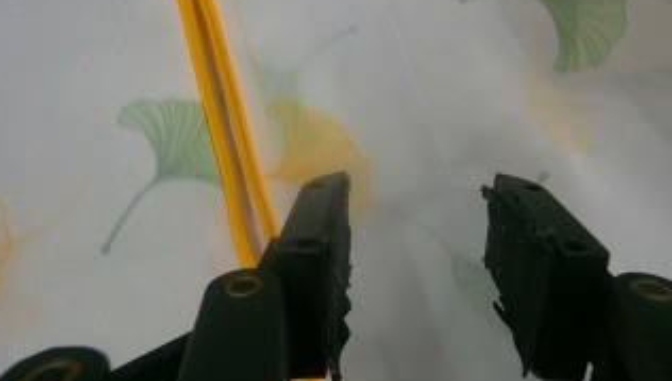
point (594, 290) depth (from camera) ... 0.070 m
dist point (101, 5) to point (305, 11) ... 0.083 m
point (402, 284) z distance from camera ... 0.171 m
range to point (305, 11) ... 0.195 m
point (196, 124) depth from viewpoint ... 0.184 m
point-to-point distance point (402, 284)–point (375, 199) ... 0.034 m
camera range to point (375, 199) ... 0.178 m
